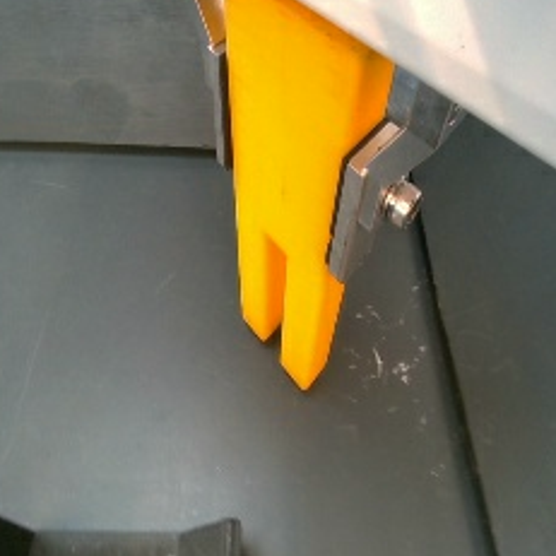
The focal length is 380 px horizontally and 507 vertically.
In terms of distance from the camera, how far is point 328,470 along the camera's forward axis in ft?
0.656

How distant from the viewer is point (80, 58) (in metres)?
0.280

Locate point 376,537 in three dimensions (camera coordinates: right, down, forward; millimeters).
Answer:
(49, 96, 187)

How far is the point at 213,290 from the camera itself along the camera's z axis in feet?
0.810

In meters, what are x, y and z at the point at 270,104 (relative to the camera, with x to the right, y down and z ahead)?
(-0.002, -0.040, 0.114)

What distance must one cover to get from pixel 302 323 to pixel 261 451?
0.065m

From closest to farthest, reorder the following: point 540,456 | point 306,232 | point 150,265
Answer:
point 306,232
point 540,456
point 150,265

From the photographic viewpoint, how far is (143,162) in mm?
297

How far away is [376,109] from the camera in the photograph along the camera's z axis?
0.101m

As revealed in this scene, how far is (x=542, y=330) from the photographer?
0.630 ft

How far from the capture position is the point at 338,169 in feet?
0.350

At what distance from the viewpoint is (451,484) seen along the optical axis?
199 mm

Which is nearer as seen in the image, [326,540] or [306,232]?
[306,232]

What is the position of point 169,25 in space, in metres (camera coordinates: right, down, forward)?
(-0.081, -0.142, 0.276)

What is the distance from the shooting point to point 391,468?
202mm

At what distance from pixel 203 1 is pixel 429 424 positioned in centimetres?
19.2

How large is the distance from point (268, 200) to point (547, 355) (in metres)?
0.151

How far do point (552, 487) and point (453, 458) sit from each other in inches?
1.74

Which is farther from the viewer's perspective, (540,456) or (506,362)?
(506,362)

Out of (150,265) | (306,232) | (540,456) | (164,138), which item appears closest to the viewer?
(306,232)

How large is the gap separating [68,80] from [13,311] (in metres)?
0.140

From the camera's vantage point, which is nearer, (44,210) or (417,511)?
(417,511)

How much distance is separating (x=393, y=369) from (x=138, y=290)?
16.5cm
